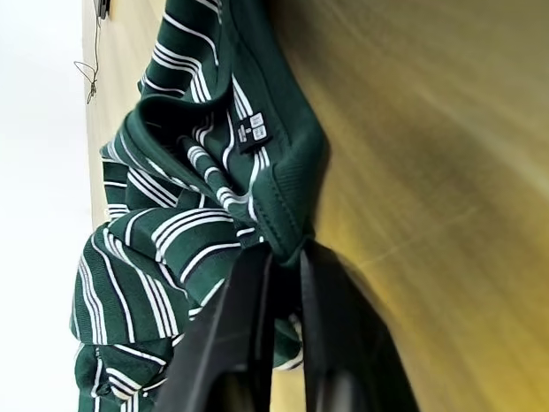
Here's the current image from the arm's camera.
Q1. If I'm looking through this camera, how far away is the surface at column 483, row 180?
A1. About 6.1 cm from the camera.

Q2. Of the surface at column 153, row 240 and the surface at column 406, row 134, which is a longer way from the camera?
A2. I'd go with the surface at column 153, row 240.

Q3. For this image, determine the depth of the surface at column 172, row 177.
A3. 13.1 cm or so.

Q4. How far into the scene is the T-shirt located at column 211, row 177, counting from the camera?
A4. 11.7 cm from the camera.

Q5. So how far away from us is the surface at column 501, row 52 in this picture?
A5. About 5.9 cm.

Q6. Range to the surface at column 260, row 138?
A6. Estimated at 10.7 cm.

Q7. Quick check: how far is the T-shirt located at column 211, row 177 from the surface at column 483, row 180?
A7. Approximately 9.4 cm.

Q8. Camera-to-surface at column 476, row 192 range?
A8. Around 6.2 cm.

